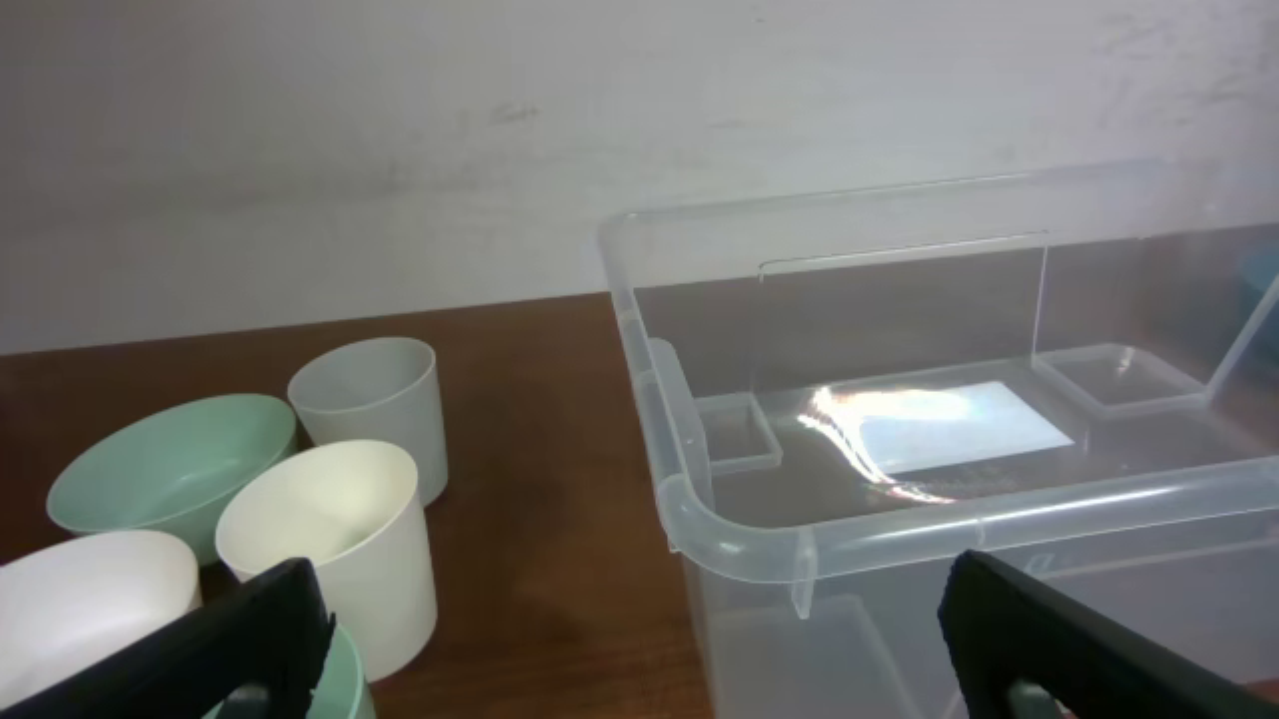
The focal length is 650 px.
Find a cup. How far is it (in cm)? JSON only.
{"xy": [380, 372], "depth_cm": 37.5}
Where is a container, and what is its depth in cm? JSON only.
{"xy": [952, 370], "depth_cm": 45.2}
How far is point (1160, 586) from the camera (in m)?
0.20
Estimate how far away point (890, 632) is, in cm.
19.3
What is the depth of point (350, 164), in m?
0.54
